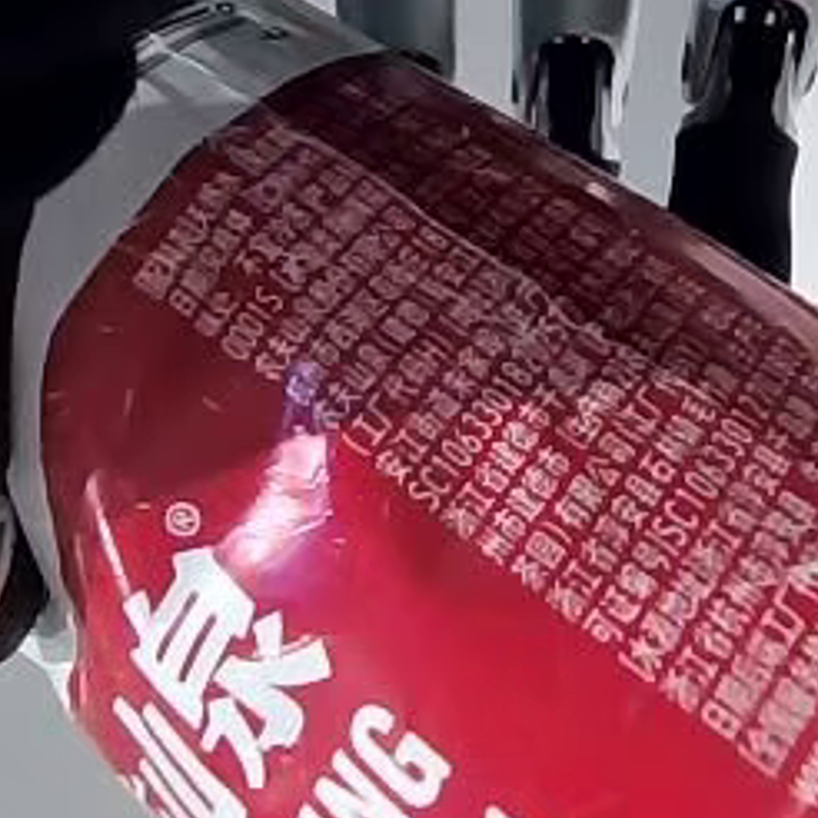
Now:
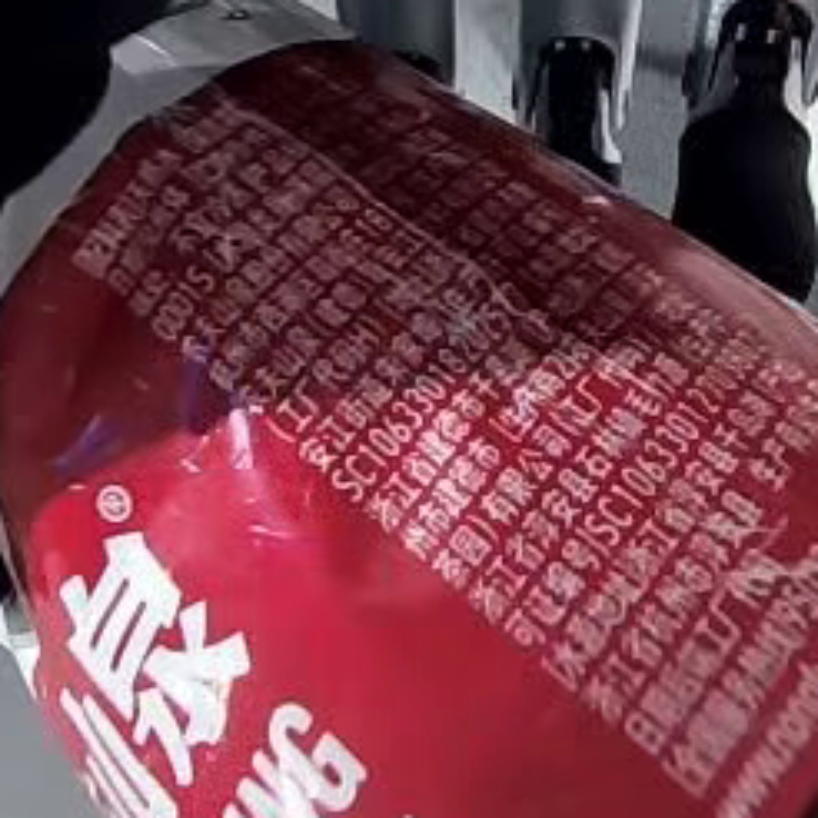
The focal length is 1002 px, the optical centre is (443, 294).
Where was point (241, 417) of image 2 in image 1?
moved
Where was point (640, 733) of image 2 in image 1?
moved
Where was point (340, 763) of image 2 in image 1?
moved
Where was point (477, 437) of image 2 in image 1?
moved
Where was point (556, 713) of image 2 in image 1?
moved
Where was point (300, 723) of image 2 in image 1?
moved
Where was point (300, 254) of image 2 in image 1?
moved
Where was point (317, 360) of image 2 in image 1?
moved
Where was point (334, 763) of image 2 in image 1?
moved
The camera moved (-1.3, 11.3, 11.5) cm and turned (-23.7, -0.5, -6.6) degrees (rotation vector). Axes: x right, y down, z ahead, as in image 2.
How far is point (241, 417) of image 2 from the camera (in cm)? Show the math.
Same point in image 1: it moved, so can't triangulate
Depth: about 7.5 cm
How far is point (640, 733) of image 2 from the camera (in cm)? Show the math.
Same point in image 1: it moved, so can't triangulate
Depth: about 6.9 cm
